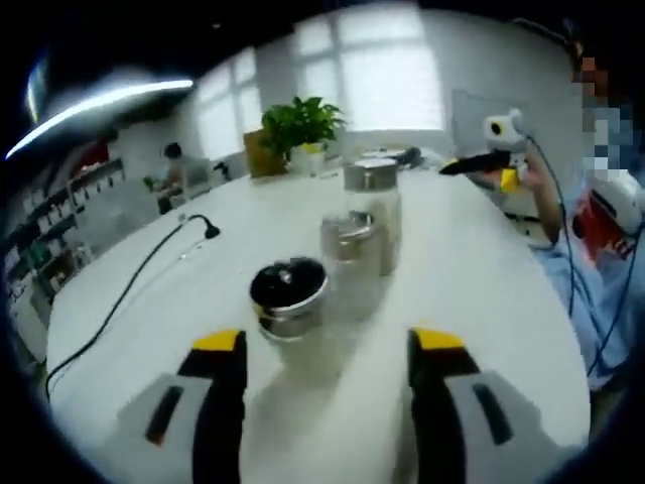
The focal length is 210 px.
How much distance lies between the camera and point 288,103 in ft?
7.743

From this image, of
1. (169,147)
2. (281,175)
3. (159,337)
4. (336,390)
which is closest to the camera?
(336,390)

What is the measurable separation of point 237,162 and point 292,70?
69.86 inches

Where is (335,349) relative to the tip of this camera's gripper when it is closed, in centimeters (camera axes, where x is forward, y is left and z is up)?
(3.3, -0.8, -4.1)

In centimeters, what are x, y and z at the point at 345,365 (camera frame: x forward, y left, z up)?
(14.2, -1.3, -9.8)

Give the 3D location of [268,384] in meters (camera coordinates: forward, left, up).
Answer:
(0.130, 0.046, -0.112)

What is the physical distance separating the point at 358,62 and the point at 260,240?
254.7 centimetres

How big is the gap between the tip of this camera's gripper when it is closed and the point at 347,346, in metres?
0.055

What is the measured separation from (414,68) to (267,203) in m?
2.347

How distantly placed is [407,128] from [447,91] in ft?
2.290

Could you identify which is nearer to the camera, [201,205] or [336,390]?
[336,390]

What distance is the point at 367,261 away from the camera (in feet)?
0.511

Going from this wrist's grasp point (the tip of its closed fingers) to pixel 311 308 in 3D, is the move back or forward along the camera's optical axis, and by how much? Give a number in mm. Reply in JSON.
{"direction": "back", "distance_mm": 30}

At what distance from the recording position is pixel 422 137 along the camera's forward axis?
6.511ft

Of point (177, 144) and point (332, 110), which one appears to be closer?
point (332, 110)

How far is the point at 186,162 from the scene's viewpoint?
6.314 ft

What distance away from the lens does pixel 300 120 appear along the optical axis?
2.659ft

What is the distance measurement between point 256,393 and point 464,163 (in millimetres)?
460

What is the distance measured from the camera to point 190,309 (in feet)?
0.692

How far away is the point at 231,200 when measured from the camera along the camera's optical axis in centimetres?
68.7

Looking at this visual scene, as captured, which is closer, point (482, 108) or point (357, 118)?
point (482, 108)

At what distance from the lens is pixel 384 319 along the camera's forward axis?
0.587ft

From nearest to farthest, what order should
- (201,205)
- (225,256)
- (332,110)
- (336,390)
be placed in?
(336,390), (225,256), (201,205), (332,110)

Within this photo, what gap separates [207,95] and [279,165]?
346.6 cm

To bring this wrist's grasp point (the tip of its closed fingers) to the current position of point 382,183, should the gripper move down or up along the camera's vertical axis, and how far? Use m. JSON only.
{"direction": "up", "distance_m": 0.103}

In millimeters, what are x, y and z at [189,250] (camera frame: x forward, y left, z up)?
(362, 282, -23)

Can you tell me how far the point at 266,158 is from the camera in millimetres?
968
